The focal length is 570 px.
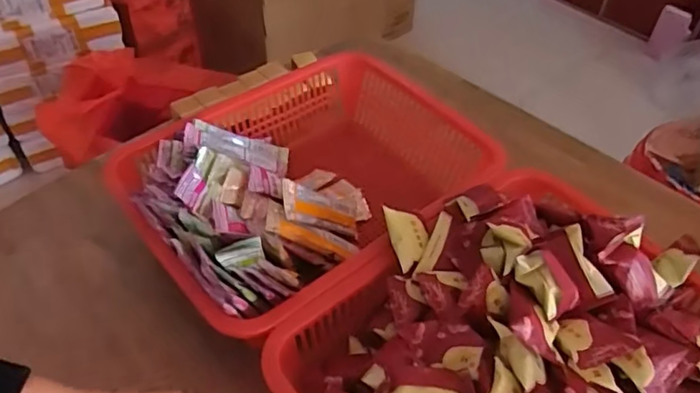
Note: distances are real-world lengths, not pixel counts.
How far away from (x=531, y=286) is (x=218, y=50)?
1751mm

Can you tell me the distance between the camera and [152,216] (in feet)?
1.820

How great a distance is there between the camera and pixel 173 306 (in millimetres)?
625

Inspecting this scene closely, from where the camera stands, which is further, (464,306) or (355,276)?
(355,276)

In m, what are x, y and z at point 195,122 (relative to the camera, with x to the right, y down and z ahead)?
(-0.182, -0.087, 0.673)

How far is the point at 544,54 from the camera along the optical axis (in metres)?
2.349

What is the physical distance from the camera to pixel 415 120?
2.680 ft

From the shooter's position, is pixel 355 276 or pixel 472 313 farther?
pixel 355 276

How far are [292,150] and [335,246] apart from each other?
21.6 cm

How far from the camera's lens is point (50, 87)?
159.6 centimetres

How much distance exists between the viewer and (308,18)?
166.2cm

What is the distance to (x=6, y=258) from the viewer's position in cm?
66.0

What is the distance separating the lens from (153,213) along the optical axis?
55.4 cm

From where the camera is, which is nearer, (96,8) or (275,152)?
(275,152)

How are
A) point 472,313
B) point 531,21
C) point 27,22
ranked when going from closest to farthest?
point 472,313, point 27,22, point 531,21

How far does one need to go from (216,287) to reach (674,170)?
1.028 meters

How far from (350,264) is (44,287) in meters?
0.358

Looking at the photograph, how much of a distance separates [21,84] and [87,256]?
1132mm

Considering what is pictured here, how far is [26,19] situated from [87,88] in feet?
1.055

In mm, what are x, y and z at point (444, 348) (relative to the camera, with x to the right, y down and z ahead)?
(81, 131, 489)

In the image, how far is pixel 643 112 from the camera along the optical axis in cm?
217.3

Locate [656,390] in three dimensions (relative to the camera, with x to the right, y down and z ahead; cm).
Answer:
(23.9, 15.1, 44.5)

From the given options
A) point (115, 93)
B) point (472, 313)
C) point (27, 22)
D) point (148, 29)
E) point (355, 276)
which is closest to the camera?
point (472, 313)
